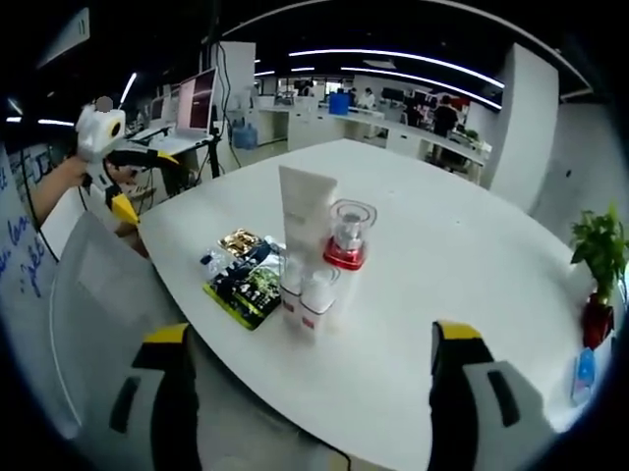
Question: Please identify which of the laptop at (196, 99) and the tall white tube at (306, 210) is nearest the camera. Answer in a sentence.
Answer: The closer one is the tall white tube.

Question: Distance from camera: which is greater, pixel (301, 139) or pixel (310, 219)? Answer in a sentence.
Answer: Pixel (301, 139) is deeper.

Question: What is the depth value of pixel (480, 196)? No need to be exact. Answer in a sentence.
Answer: It's 679 mm away.

Question: What's the front-to-back distance from pixel (466, 173) to pixel (268, 121), relative to the camera? No need to be exact. Answer in a sentence.
Answer: The gap is 982 mm.

Question: Is distance camera to pixel (296, 255) smaller than 400 mm? (Y/N)
Answer: Y

Question: Can you measure the tall white tube at (306, 210) to the laptop at (196, 99)? No need to be exact. Answer in a sentence.
Answer: I get 703 mm.

Question: What's the z-distance of pixel (228, 198) from the camera? No need to be exact. Tell me briefly.
Answer: About 505 mm.

